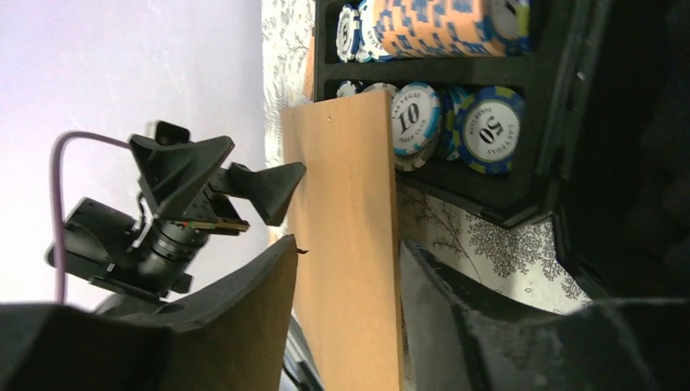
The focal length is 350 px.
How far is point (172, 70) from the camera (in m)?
0.549
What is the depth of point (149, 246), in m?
0.353
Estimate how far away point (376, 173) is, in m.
0.160
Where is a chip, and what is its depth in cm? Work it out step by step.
Pixel: (415, 110)
Endpoints: (416, 82), (416, 151)
Apparent size = 151 − 82 = 69 px
Real size ≈ 3.8 cm
Depth = focal length × real size / apparent size = 350 × 3.8 / 69 = 19.3 cm
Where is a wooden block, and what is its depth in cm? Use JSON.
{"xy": [336, 129], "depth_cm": 21.9}
